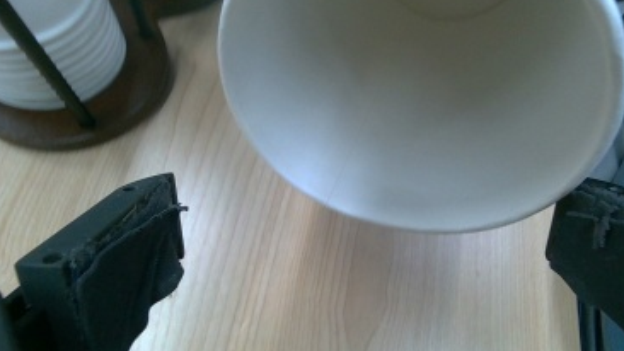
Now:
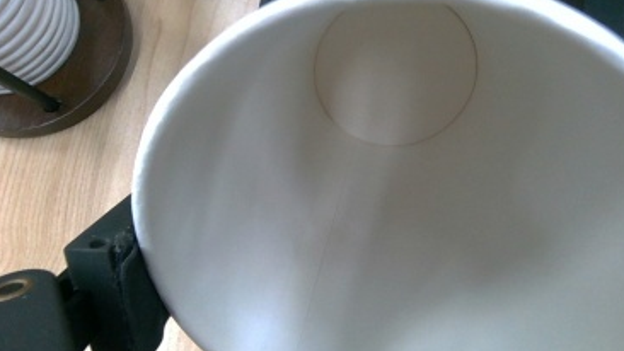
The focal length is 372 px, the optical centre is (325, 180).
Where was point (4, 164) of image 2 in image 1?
[27, 175]
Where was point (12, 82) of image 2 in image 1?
[67, 94]
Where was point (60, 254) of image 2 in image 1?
hidden
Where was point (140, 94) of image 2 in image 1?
[170, 122]
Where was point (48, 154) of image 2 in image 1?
[73, 169]
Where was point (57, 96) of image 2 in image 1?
[94, 115]
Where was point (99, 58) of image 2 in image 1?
[138, 87]
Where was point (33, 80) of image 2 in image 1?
[75, 99]
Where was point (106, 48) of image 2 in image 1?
[146, 79]
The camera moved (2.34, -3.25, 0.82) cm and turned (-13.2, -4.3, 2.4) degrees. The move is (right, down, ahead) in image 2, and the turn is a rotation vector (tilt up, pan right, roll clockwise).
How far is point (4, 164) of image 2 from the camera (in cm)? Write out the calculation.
Same point in image 1: (27, 175)
Lens distortion: small
With the camera's turn undone = (27, 175) rotated by (13.2, 4.3, -2.4) degrees = (62, 102)
Parallax in y = 102 - 164 = -62 px
Pixels from centre = 102 - 180 = -78 px
Depth = (focal length · move down - pixels from centre · move ahead) / parallax = (372 · (-3.25) - (-78) · 0.82) / (-62) = (-1209 - (-63.96)) / (-62) = -1145.04 / (-62) = 18.5 cm
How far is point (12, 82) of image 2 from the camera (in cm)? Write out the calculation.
Same point in image 1: (67, 94)
Lens distortion: small
With the camera's turn undone = (67, 94) rotated by (13.2, 4.3, -2.4) degrees = (83, 15)
Parallax in x = 83 - 12 = 71 px
Pixels from centre = 83 - 325 = -242 px
Depth = (focal length · move right - pixels from centre · move ahead) / parallax = (372 · 2.34 - (-242) · 0.82) / 71 = (870.48 - (-198.44)) / 71 = 1068.92 / 71 = 15.1 cm
